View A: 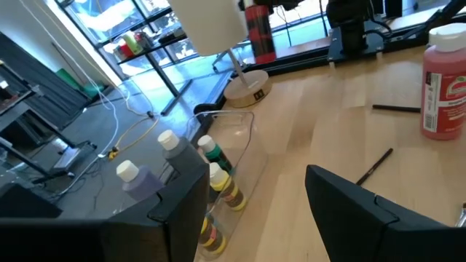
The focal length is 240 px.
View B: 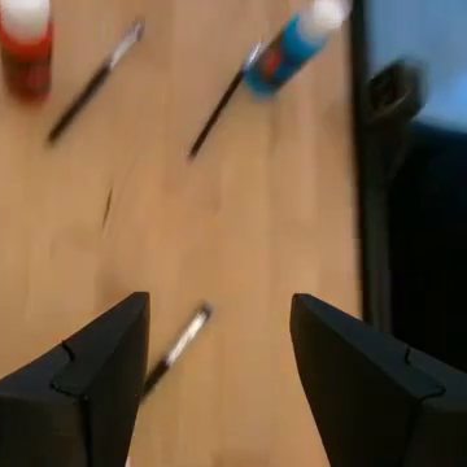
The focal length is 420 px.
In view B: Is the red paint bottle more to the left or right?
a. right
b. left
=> b. left
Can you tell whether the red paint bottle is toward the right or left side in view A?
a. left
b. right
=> b. right
